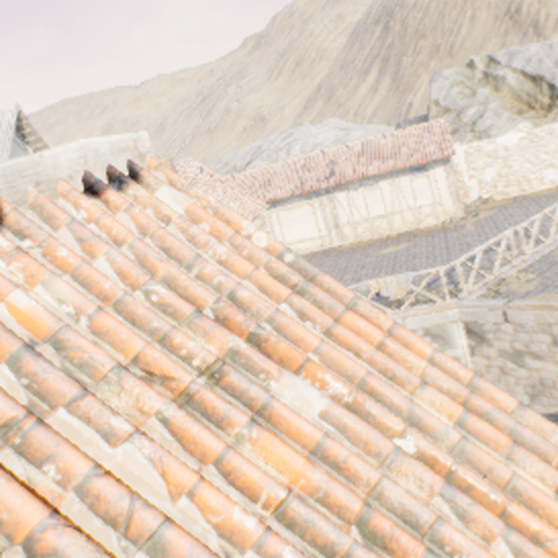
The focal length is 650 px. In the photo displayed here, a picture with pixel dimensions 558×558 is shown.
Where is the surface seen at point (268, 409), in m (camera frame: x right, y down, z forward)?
(-0.05, 0.44, 2.26)

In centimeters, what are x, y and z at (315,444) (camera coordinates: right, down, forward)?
(11, 54, 224)

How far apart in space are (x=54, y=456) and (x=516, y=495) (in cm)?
179

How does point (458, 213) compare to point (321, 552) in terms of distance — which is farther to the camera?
point (458, 213)

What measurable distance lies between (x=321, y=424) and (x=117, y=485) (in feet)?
2.98

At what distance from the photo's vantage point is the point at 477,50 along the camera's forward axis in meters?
62.0

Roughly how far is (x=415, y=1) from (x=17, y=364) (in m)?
84.3

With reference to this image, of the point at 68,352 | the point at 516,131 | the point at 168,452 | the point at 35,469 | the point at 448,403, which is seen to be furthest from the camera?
the point at 516,131

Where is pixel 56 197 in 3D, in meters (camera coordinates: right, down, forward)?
(-0.99, -0.37, 2.78)

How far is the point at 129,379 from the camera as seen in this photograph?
6.60ft

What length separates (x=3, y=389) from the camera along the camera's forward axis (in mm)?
1756

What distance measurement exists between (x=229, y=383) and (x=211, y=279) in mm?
647

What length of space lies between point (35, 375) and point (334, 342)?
1.40m

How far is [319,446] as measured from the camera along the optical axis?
88.1 inches

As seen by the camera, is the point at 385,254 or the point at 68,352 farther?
the point at 385,254

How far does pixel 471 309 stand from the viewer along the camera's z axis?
60.2 ft

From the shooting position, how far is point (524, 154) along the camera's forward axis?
3222cm

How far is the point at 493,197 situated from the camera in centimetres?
3300

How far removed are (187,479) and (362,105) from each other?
3017 inches

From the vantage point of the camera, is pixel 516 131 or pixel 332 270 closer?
pixel 332 270

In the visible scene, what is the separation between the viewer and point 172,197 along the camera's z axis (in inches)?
128

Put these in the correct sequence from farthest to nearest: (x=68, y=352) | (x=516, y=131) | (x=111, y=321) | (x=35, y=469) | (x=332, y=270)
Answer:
(x=516, y=131), (x=332, y=270), (x=111, y=321), (x=68, y=352), (x=35, y=469)

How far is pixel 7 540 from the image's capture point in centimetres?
148
